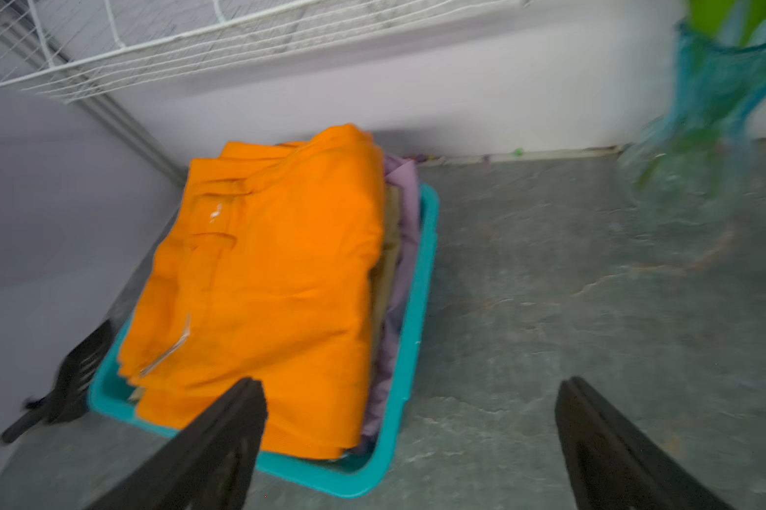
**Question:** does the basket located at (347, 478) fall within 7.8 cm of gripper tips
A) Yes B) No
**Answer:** B

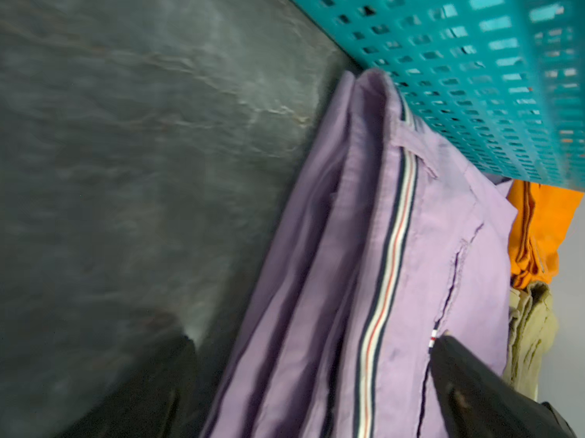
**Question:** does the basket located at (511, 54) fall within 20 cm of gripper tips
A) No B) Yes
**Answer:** B

